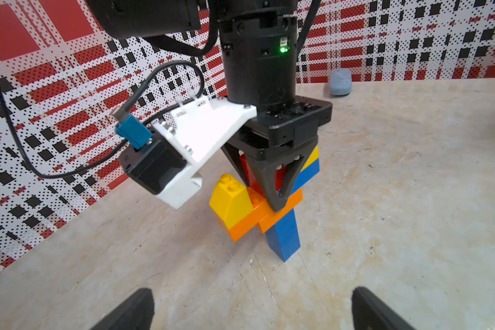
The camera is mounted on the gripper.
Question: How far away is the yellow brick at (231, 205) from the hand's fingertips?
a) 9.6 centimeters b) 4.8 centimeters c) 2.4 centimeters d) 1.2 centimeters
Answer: a)

